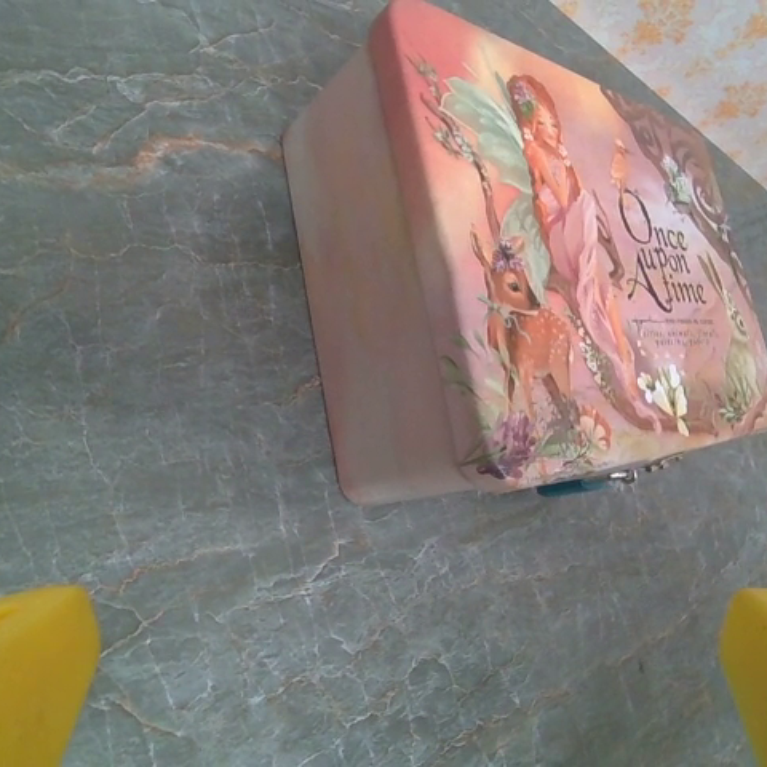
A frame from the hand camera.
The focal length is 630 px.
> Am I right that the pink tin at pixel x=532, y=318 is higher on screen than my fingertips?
Yes
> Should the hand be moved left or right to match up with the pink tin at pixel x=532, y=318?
Right
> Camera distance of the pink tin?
8.7 inches
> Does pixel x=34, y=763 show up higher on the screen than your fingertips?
No
